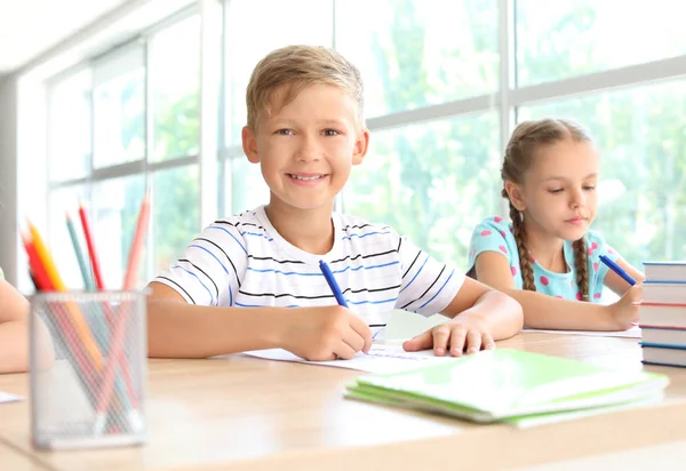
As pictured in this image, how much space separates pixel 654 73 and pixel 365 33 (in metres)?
1.83

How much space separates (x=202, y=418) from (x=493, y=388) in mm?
216

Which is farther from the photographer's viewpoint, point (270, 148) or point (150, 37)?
point (150, 37)

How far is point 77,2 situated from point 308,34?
241 centimetres

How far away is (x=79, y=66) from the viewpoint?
26.5 ft

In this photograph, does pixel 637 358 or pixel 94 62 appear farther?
pixel 94 62

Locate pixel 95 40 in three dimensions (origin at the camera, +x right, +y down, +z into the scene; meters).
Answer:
(-1.98, -1.56, 7.06)

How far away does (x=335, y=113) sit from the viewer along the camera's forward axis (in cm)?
150

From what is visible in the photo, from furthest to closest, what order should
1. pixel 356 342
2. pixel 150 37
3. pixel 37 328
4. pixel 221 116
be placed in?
pixel 150 37
pixel 221 116
pixel 356 342
pixel 37 328

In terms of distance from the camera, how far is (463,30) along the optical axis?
3.59 meters

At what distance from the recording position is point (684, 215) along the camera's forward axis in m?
2.67

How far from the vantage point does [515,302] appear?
1399 millimetres

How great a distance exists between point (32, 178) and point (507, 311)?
8338 mm

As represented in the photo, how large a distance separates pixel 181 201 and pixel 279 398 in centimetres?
554

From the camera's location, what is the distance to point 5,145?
8539 mm

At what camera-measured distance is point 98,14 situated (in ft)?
21.7

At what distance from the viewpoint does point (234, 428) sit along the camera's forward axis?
1.92 ft

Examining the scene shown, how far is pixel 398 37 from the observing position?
4.01m

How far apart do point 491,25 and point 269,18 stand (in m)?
2.07

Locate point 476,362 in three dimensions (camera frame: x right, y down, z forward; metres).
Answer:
(0.12, 0.11, 0.77)

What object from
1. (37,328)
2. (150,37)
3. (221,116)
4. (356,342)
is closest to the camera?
(37,328)

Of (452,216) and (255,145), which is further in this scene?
(452,216)

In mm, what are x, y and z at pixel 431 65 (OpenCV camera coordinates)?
(379, -726, 3775)
